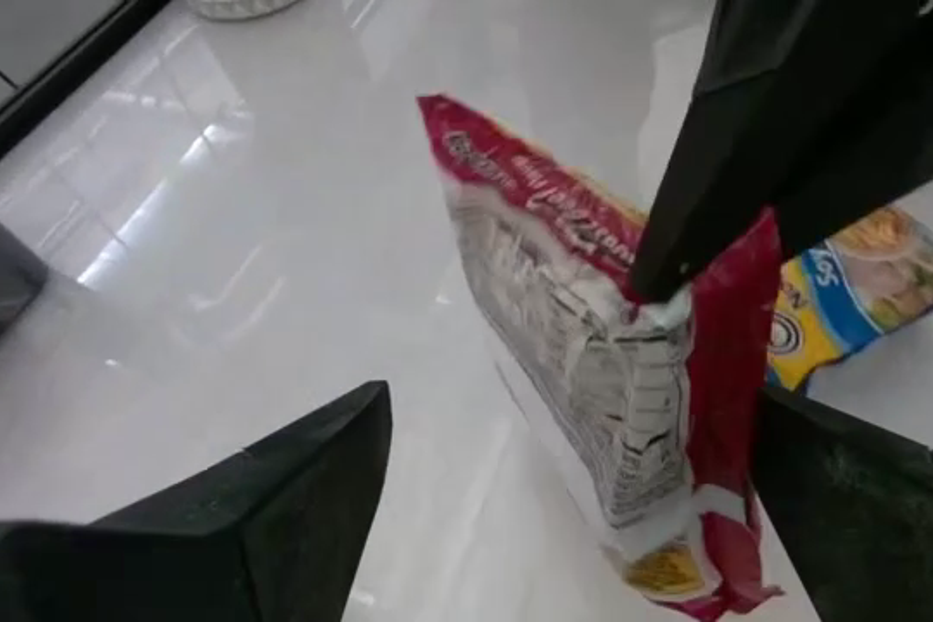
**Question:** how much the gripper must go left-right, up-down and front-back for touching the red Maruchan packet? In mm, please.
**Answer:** right by 10 millimeters, up by 15 millimeters and back by 14 millimeters

